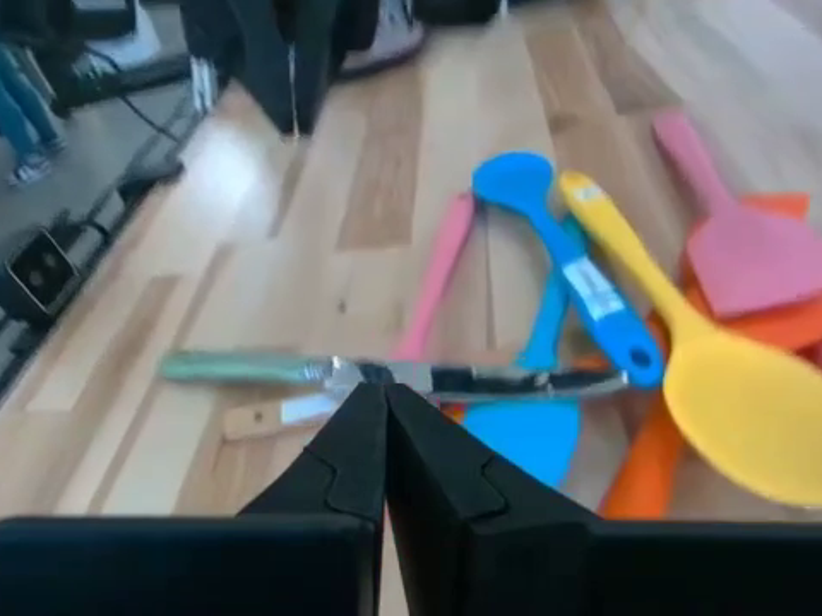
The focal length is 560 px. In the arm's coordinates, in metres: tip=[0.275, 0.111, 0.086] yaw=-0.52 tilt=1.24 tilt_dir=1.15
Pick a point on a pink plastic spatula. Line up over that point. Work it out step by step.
Pink plastic spatula: at (759, 255)
Where the gripper would land: (461, 614)
Gap right in the image ~ 0.134 m
Gap up in the image ~ 0.101 m
Image right, in the arm's axes = (cos(yaw), sin(yaw)) = (cos(-0.52), sin(-0.52)) = (0.868, -0.497)
Image up, in the arm's axes = (-sin(yaw), cos(yaw)) = (0.497, 0.868)
Move = gap right * image right + gap up * image up = 0.134 * (0.868, -0.497) + 0.101 * (0.497, 0.868) = (0.167, 0.021) m
New position = tip + move = (0.275, 0.111) + (0.167, 0.021) = (0.442, 0.132) m
Length of the move = sqrt(0.167**2 + 0.021**2) = 0.168 m
Already lined up (within 0.02 m)? 0.168 >= 0.02, so no
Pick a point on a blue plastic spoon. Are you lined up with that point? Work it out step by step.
Blue plastic spoon: at (511, 180)
Where the gripper would land: (461, 614)
Gap right in the image ~ 0.068 m
Gap up in the image ~ 0.217 m
Image right, in the arm's axes = (cos(yaw), sin(yaw)) = (cos(-0.52), sin(-0.52)) = (0.868, -0.497)
Image up, in the arm's axes = (-sin(yaw), cos(yaw)) = (0.497, 0.868)
Move = gap right * image right + gap up * image up = 0.068 * (0.868, -0.497) + 0.217 * (0.497, 0.868) = (0.167, 0.155) m
New position = tip + move = (0.275, 0.111) + (0.167, 0.155) = (0.442, 0.266) m
Length of the move = sqrt(0.167**2 + 0.155**2) = 0.228 m
Lined up (within 0.02 m)? 0.228 >= 0.02, so no
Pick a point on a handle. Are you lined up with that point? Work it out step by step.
Handle: at (675, 130)
Where the gripper would land: (461, 614)
Gap right in the image ~ 0.166 m
Gap up in the image ~ 0.241 m
Image right, in the arm's axes = (cos(yaw), sin(yaw)) = (cos(-0.52), sin(-0.52)) = (0.868, -0.497)
Image up, in the arm's axes = (-sin(yaw), cos(yaw)) = (0.497, 0.868)
Move = gap right * image right + gap up * image up = 0.166 * (0.868, -0.497) + 0.241 * (0.497, 0.868) = (0.264, 0.127) m
New position = tip + move = (0.275, 0.111) + (0.264, 0.127) = (0.539, 0.238) m
Length of the move = sqrt(0.264**2 + 0.127**2) = 0.293 m
Lined up (within 0.02 m)? 0.293 >= 0.02, so no
